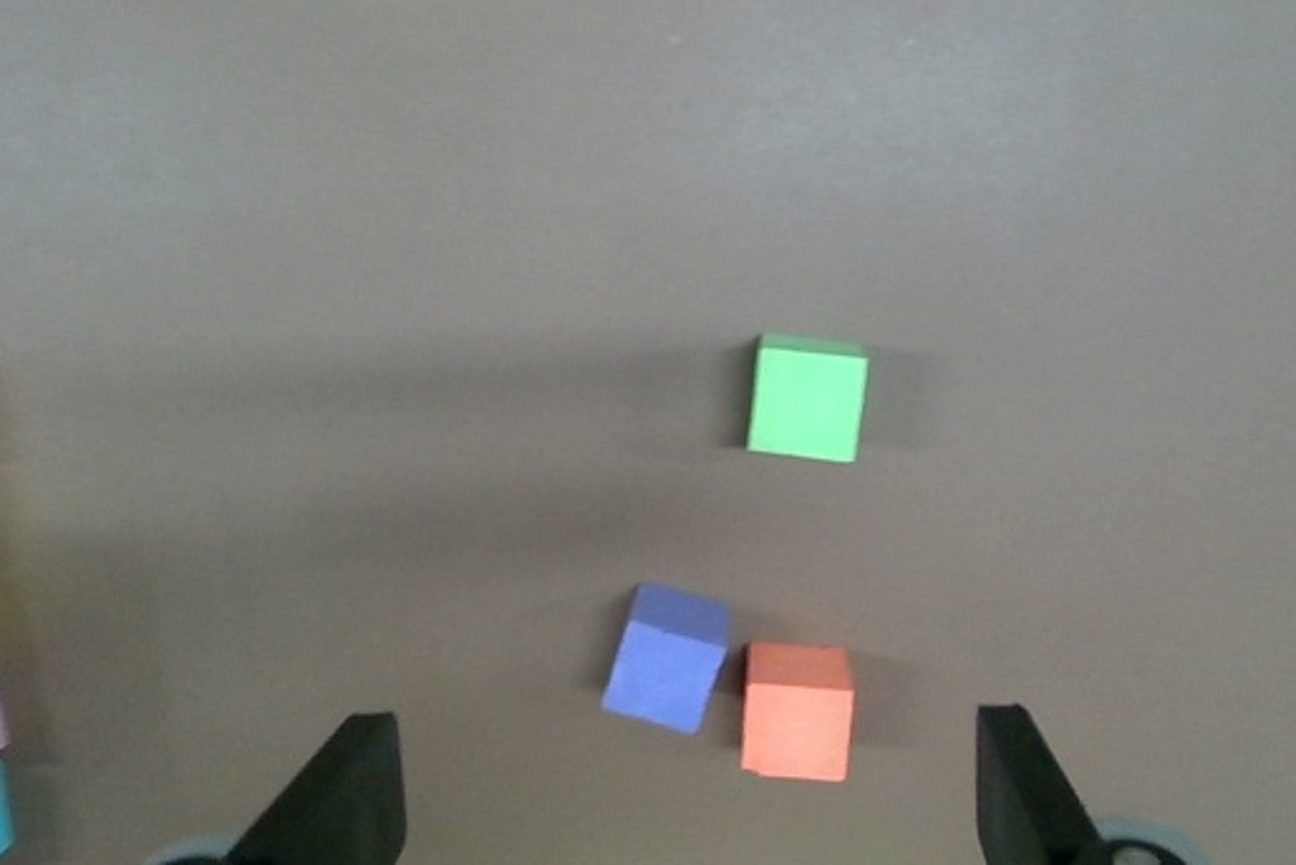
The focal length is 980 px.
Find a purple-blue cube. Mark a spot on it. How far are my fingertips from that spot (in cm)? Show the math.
Where the fingertips would meet: at (692, 720), depth ≈ 16.4 cm
Purple-blue cube: at (676, 639), depth ≈ 56.8 cm
Ahead = object depth - fingertip depth = 56.8 - 16.4 = 40.4 cm
Right of the fingertips ≈ -3.6 cm
Down from the fingertips ≈ 10.0 cm
Distance = sqrt(ahead^2 + right^2 + down^2) = sqrt(40.4^2 + (-3.6)^2 + 10.0^2) = 41.8 cm
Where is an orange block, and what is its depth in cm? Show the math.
Location: (798, 687)
Edge pixels: (794, 779), (802, 648)
Size in pixels = sqrt((802 - 794)^2 + (779 - 648)^2) = 131 px
Actual size ≈ 7.7 cm
Depth = focal length * actual size / size in pixels = 980 * 7.7 / 131 = 57.6 cm
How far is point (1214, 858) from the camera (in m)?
0.665
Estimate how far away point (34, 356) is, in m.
0.587
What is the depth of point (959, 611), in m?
0.630
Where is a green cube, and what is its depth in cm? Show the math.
Location: (810, 379)
Edge pixels: (802, 455), (815, 340)
Size in pixels = sqrt((815 - 802)^2 + (455 - 340)^2) = 116 px
Actual size ≈ 6.5 cm
Depth = focal length * actual size / size in pixels = 980 * 6.5 / 116 = 54.9 cm
